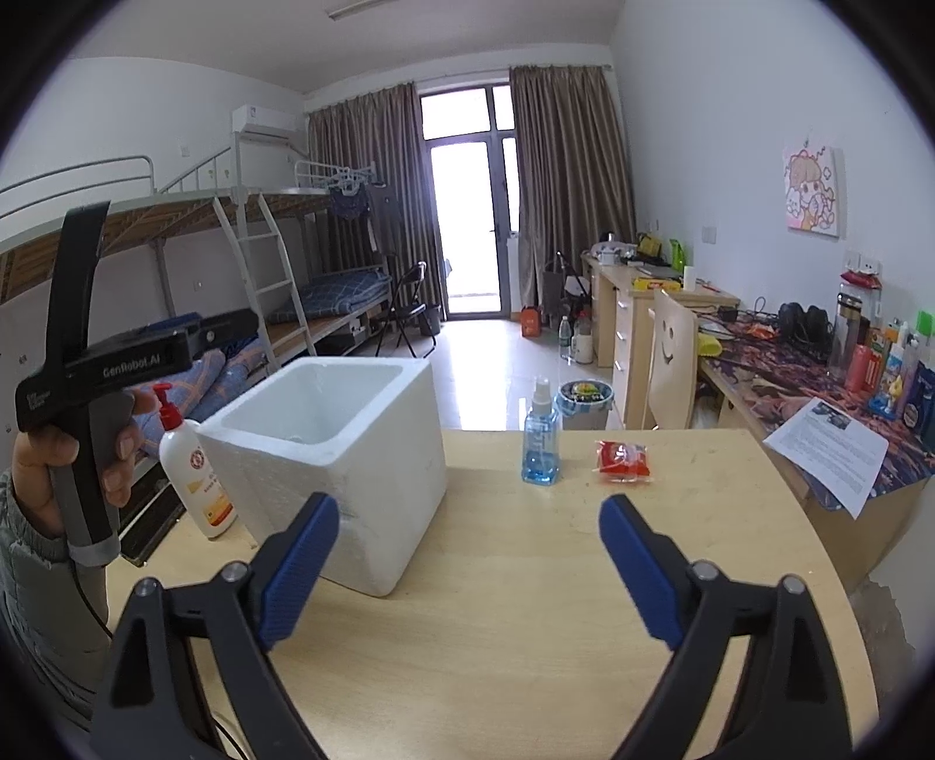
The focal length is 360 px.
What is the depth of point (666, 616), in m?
0.063
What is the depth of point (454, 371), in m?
2.634
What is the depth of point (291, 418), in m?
0.365
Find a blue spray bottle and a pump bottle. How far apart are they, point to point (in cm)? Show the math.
Blue spray bottle: pixel (541, 438), depth: about 38.0 cm
Pump bottle: pixel (196, 475), depth: about 31.6 cm
Gap across the image: about 39.3 cm
Depth gap = 38.0 - 31.6 = 6.4 cm
Distance = sqrt(gap across the image^2 + depth gap^2) = sqrt(39.3^2 + 6.4^2) = 39.8 cm
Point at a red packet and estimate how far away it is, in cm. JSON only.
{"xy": [623, 462], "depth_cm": 38.2}
